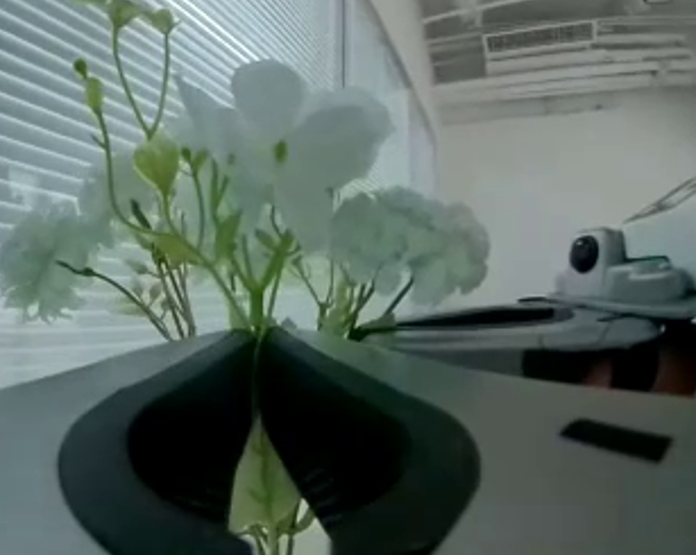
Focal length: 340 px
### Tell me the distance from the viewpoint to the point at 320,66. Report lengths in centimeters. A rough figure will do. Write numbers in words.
eighty-three centimetres

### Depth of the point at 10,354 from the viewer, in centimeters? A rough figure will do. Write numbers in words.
twenty-six centimetres

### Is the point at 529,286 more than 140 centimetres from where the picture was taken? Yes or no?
yes

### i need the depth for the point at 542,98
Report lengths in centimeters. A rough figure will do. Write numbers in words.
three hundred three centimetres

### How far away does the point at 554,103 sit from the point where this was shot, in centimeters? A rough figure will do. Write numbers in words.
three hundred one centimetres

